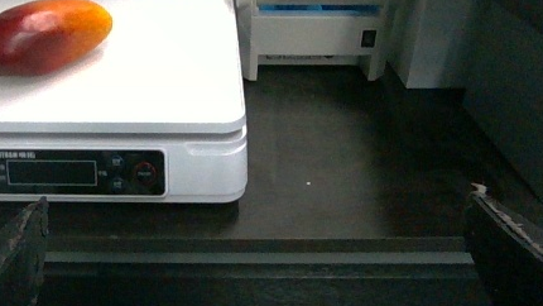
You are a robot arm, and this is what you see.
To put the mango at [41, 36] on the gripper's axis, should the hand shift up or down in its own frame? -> down
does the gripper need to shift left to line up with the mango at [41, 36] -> yes
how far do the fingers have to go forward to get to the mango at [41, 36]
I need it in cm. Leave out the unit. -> 29.5
